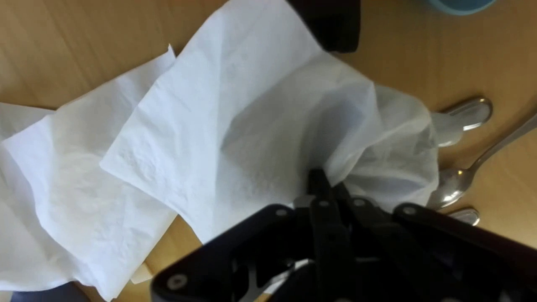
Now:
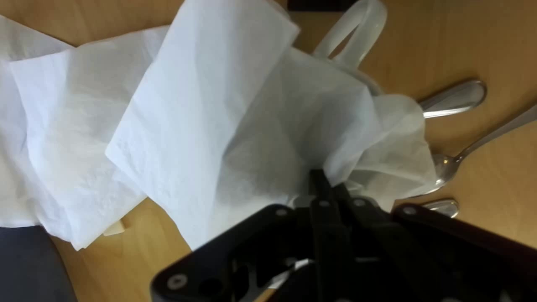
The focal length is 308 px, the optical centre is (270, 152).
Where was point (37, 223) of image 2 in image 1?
[71, 279]
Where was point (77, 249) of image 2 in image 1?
[108, 300]
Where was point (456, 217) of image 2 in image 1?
[477, 225]
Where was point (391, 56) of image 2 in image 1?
[392, 82]
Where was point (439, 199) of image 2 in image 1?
[459, 208]
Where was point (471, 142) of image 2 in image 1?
[483, 152]
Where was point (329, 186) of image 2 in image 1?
on the gripper
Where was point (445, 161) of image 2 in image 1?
[459, 172]
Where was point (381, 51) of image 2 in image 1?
[382, 79]
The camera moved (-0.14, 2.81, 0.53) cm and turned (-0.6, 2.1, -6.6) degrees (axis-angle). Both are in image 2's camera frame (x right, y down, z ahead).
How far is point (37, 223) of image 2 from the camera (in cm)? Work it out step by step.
In image 1: (71, 279)
Lens distortion: small
Corrected for the turn = (71, 279) rotated by (0.6, -2.1, 6.6) degrees = (42, 254)
Parallax in y = 254 - 223 = 31 px
Pixels from centre = 254 - 152 = 102 px
Depth = (focal length * move down - pixels from centre * move ahead) / parallax = (308 * 2.81 - 102 * 0.53) / 31 = (865.48 - 54.06) / 31 = 811.42 / 31 = 26.2 cm
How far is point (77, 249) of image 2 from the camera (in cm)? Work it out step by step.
In image 1: (108, 300)
Lens distortion: small
Corrected for the turn = (108, 300) rotated by (0.6, -2.1, 6.6) degrees = (78, 279)
Parallax in y = 279 - 249 = 30 px
Pixels from centre = 279 - 152 = 127 px
Depth = (focal length * move down - pixels from centre * move ahead) / parallax = (308 * 2.81 - 127 * 0.53) / 30 = (865.48 - 67.31) / 30 = 798.17 / 30 = 26.6 cm
